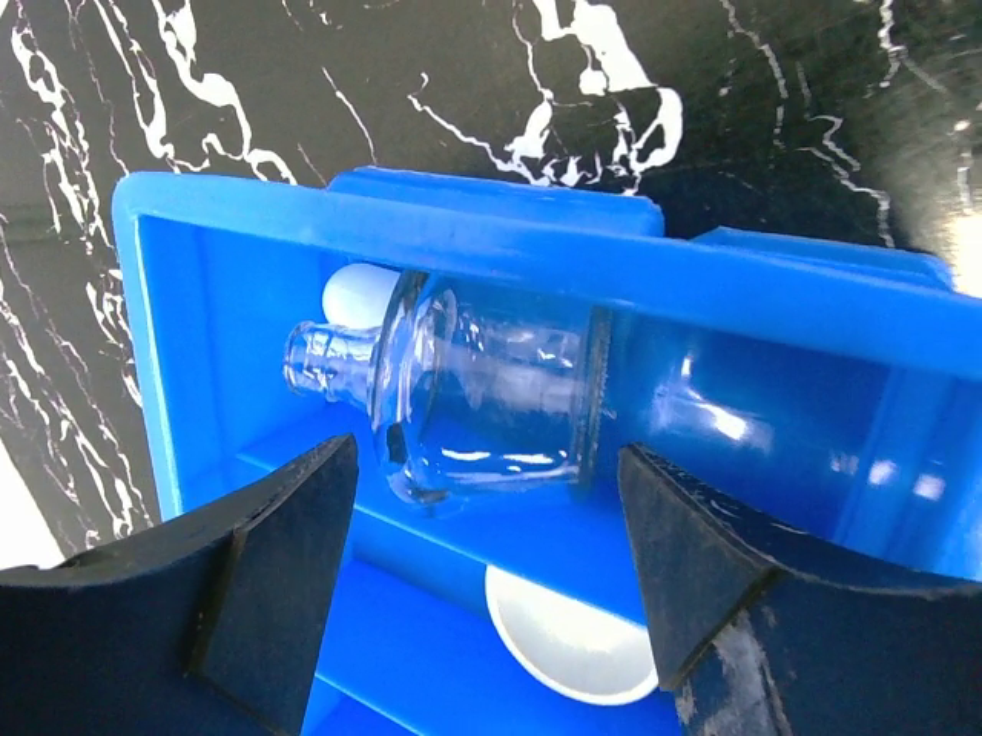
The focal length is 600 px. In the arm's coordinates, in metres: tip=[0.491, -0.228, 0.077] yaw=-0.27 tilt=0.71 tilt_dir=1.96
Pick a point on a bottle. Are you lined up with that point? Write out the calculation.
Bottle: at (476, 379)
Spot straight below the gripper: (509, 431)
Offset right in the picture ≈ -0.010 m
Offset up in the picture ≈ 0.014 m
Picture right, in the arm's axes = (cos(yaw), sin(yaw)) = (cos(-0.27), sin(-0.27)) = (0.964, -0.267)
Picture up, in the arm's axes = (-sin(yaw), cos(yaw)) = (0.267, 0.964)
Move = offset right × picture right + offset up × picture up = -0.010 × (0.964, -0.267) + 0.014 × (0.267, 0.964) = (-0.006, 0.016) m
New position = tip + move = (0.491, -0.228) + (-0.006, 0.016) = (0.485, -0.212) m
Length of the move = √((-0.006)² + 0.016²) = 0.017 m
Lined up (within 0.02 m)? 0.017 < 0.02, so yes
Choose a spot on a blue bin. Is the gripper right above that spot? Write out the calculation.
Blue bin: at (803, 371)
Spot straight below the gripper: (509, 431)
Offset right in the picture ≈ 0.067 m
Offset up in the picture ≈ 0.019 m
Picture right, in the arm's axes = (cos(yaw), sin(yaw)) = (cos(-0.27), sin(-0.27)) = (0.964, -0.267)
Picture up, in the arm's axes = (-sin(yaw), cos(yaw)) = (0.267, 0.964)
Move = offset right × picture right + offset up × picture up = 0.067 × (0.964, -0.267) + 0.019 × (0.267, 0.964) = (0.070, 0.000) m
New position = tip + move = (0.491, -0.228) + (0.070, 0.000) = (0.561, -0.228) m
Length of the move = √(0.070² + 0.000²) = 0.070 m
Lined up (within 0.02 m)? 0.070 ≥ 0.02, so no
